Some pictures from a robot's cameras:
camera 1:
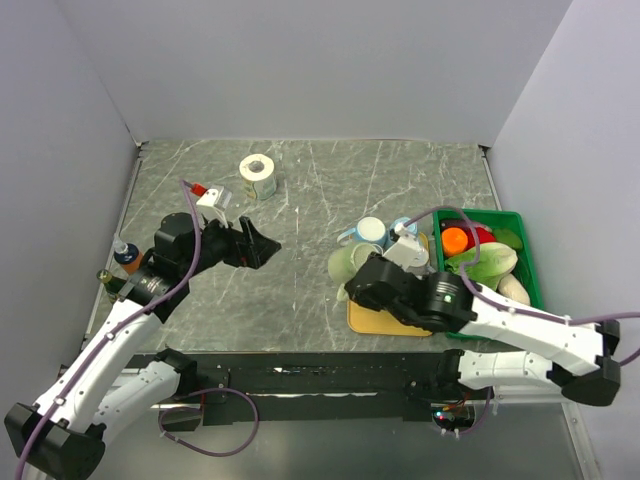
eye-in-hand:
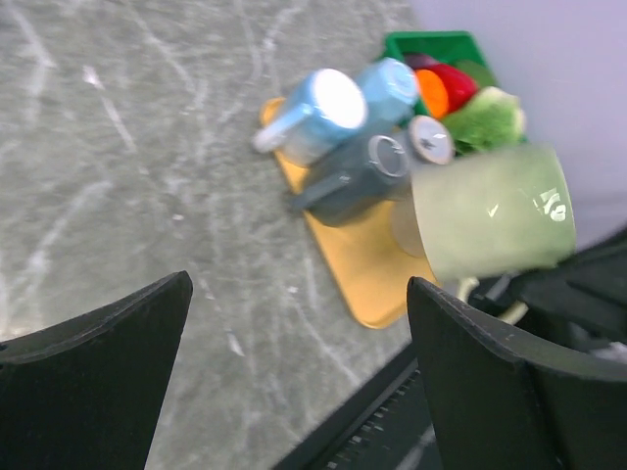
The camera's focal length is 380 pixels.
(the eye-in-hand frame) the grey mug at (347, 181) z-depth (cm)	39.7
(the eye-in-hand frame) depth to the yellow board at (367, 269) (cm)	48.3
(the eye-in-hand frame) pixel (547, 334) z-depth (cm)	47.4
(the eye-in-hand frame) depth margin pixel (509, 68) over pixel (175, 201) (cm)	29.7
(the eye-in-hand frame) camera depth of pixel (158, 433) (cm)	32.0
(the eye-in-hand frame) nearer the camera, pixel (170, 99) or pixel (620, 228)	pixel (620, 228)
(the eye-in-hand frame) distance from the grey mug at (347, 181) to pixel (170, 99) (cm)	21.1
